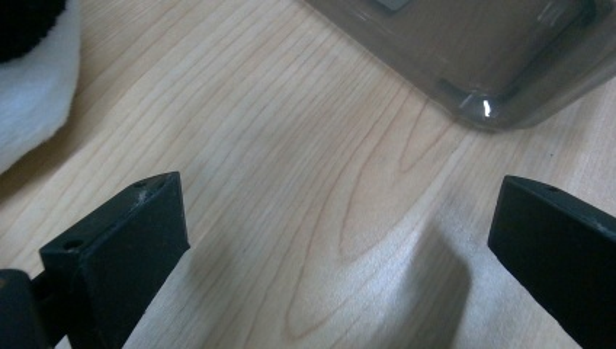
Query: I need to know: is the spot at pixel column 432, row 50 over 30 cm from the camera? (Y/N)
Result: N
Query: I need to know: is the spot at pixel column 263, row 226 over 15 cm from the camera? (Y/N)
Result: N
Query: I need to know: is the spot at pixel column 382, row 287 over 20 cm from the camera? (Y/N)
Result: N
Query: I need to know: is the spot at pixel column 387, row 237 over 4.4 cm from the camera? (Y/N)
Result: Y
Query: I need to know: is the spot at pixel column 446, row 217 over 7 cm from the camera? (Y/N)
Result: Y
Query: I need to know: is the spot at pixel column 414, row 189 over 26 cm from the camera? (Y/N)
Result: N
